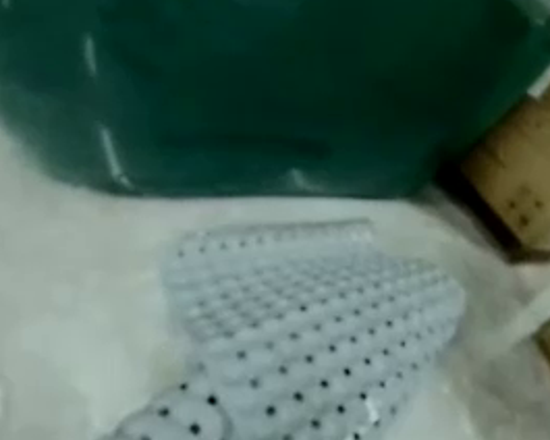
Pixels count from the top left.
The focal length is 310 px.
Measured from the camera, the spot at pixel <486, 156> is 73 cm away.
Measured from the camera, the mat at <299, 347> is 27 cm away.
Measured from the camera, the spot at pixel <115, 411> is 24 cm away.
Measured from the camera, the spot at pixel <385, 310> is 32 cm away.
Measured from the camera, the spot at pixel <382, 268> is 41 cm away.
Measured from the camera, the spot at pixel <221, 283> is 38 cm away.
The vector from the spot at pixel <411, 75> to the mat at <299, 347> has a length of 40 cm.
